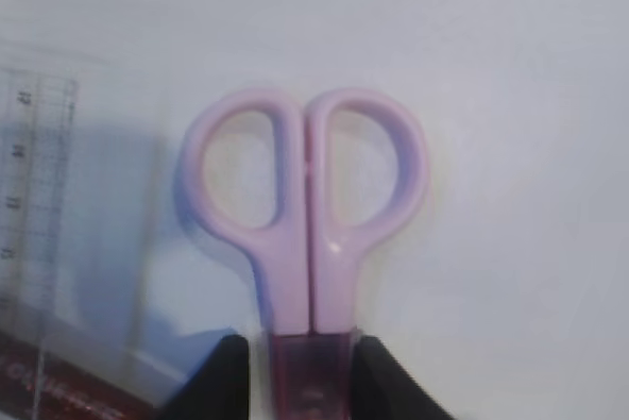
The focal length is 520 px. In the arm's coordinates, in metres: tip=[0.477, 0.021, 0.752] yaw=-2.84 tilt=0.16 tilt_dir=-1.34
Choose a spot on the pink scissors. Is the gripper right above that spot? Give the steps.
Pink scissors: pixel (305, 245)
Going straight down, the gripper lands at: (299, 375)
Gap right in the image ~ 0.000 m
Gap up in the image ~ 0.034 m
Image right, in the arm's axes = (cos(yaw), sin(yaw)) = (cos(-2.84), sin(-2.84)) = (-0.955, -0.297)
Image up, in the arm's axes = (-sin(yaw), cos(yaw)) = (0.297, -0.955)
Move = gap right * image right + gap up * image up = 0.000 * (-0.955, -0.297) + 0.034 * (0.297, -0.955) = (0.010, -0.032) m
Target = tip + move = (0.477, 0.021) + (0.010, -0.032) = (0.487, -0.011) m
Length of the move = sqrt(0.010**2 + (-0.032)**2) = 0.034 m
Lined up (within 0.02 m)? 0.034 >= 0.02, so no
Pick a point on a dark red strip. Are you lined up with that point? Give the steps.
Dark red strip: pixel (45, 388)
Going straight down, the gripper lands at: (299, 375)
Gap right in the image ~ -0.048 m
Gap up in the image ~ 0.009 m, after correcting for the viewing angle (in raw pixels, the point is below the landing spot)
Image right, in the arm's axes = (cos(yaw), sin(yaw)) = (cos(-2.84), sin(-2.84)) = (-0.955, -0.297)
Image up, in the arm's axes = (-sin(yaw), cos(yaw)) = (0.297, -0.955)
Move = gap right * image right + gap up * image up = -0.048 * (-0.955, -0.297) + 0.009 * (0.297, -0.955) = (0.049, 0.006) m
Target = tip + move = (0.477, 0.021) + (0.049, 0.006) = (0.526, 0.027) m
Length of the move = sqrt(0.049**2 + 0.006**2) = 0.049 m
Lined up (within 0.02 m)? 0.049 >= 0.02, so no
